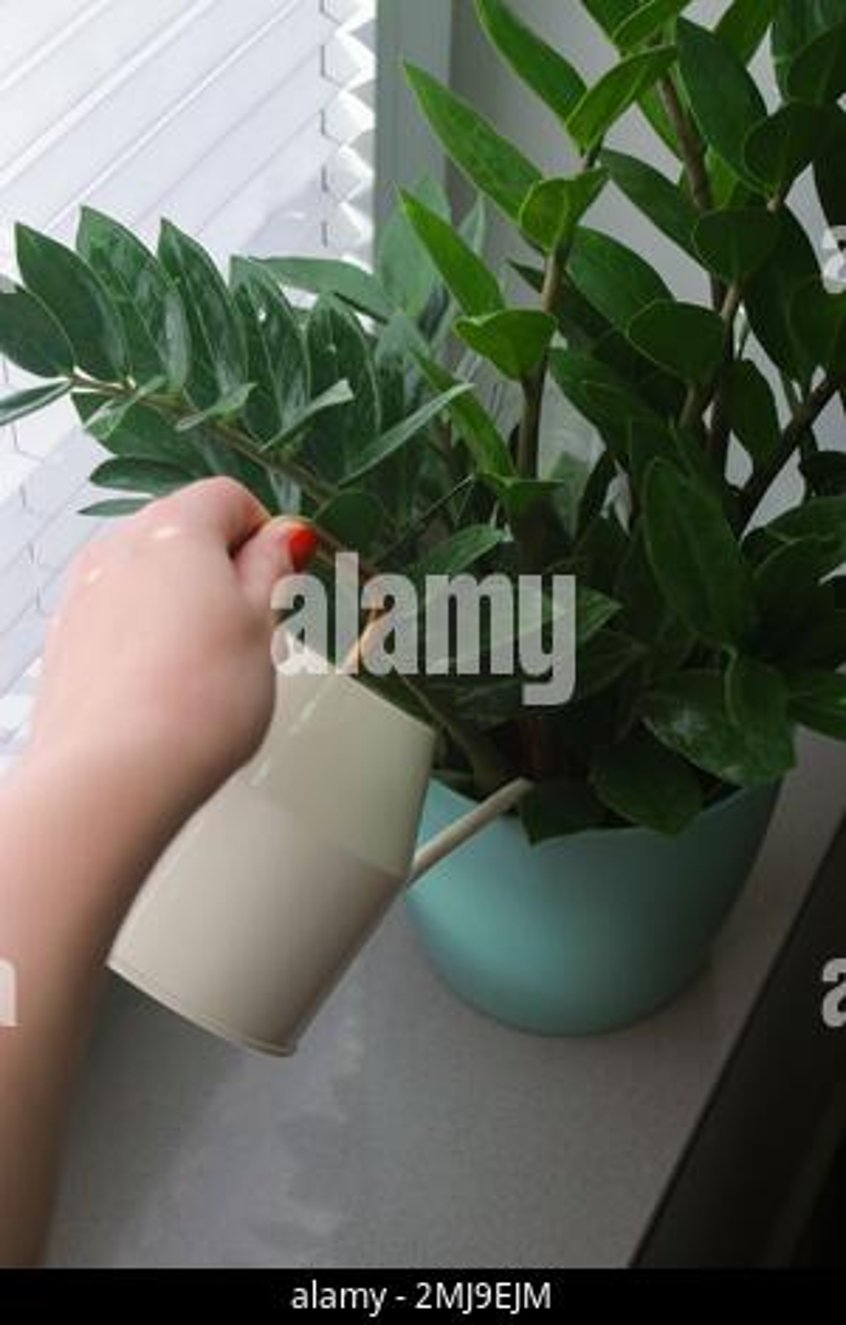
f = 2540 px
Is the turquoise plant pot at (x=582, y=914) at a shallower depth than the cream watering can at (x=291, y=866)?
Answer:
no
What distance separates the turquoise plant pot at (x=582, y=914) from point (x=15, y=615)? Reply in plain English.
Answer:
Around 31.1 centimetres.
the green leaf at (x=697, y=556) or point (x=15, y=615) nearer to camera
Reply in plain English.
Answer:
I'd say the green leaf at (x=697, y=556).
Please compare point (x=475, y=864) and point (x=131, y=686) and say which is nearer to the camera. Reply in plain English.
Answer:
Pretty sure it's point (x=131, y=686).
Range to point (x=60, y=514)? Reply in plain English.
Answer:
It's about 124.3 centimetres away.
For the log: distance between point (x=475, y=864) and the cream watering can at (x=291, y=866)? Reply in plain English.
Answer:
Somewhere around 24.8 centimetres.
